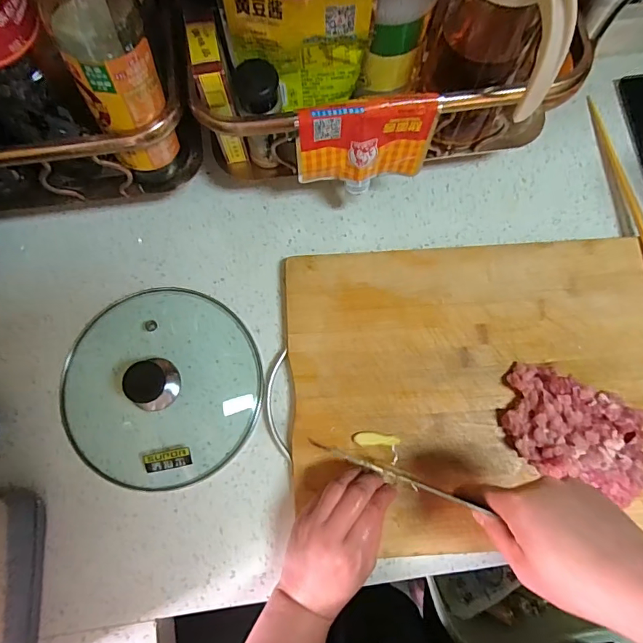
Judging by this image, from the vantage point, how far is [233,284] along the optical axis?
0.494m

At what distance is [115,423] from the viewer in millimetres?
461

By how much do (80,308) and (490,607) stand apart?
0.575 metres

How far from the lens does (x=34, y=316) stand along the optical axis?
1.590ft

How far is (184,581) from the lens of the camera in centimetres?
43.3

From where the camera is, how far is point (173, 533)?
44.2 centimetres

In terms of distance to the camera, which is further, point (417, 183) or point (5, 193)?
point (417, 183)

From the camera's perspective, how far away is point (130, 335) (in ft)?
1.584

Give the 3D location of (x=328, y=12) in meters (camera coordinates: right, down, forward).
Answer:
(0.005, -0.237, 0.349)

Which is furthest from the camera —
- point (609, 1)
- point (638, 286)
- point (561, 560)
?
point (638, 286)

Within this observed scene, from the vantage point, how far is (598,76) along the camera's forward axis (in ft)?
1.765

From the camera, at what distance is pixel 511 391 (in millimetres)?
452

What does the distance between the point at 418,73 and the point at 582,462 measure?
40.5 centimetres

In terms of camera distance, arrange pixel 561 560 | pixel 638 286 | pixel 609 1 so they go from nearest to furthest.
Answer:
1. pixel 561 560
2. pixel 609 1
3. pixel 638 286

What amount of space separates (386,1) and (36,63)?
0.907 feet

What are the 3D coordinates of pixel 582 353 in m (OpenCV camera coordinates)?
(0.265, 0.033, 0.460)

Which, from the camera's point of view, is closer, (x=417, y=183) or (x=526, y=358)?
(x=526, y=358)

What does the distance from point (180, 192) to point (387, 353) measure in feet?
0.967

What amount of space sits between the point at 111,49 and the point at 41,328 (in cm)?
29.9

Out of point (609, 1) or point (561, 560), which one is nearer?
point (561, 560)

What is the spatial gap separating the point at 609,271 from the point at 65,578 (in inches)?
24.63

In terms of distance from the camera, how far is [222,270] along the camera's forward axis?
0.497 metres

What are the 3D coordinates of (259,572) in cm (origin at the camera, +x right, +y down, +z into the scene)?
(-5.9, 24.0, 43.4)
